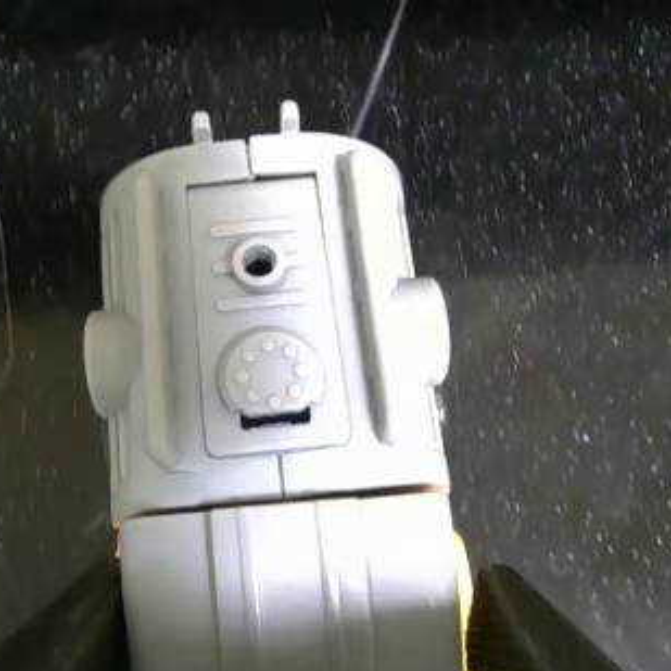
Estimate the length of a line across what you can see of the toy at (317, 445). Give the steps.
Physical size ~ 4.1 cm
Opposite edges: (108, 463), (440, 435)
Apparent size = sqrt((440 - 108)**2 + (463 - 435)**2) = 333 px
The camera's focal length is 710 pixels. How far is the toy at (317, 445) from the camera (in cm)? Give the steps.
Depth = focal length * physical size / apparent size = 710 * 4.1 / 333 = 8.7 cm
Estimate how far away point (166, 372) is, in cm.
8.7
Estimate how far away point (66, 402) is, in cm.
15.5
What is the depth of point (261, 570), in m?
0.081
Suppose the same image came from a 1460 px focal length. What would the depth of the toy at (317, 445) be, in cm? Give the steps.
Depth = focal length * physical size / apparent size = 1460 * 4.1 / 333 = 18.0 cm
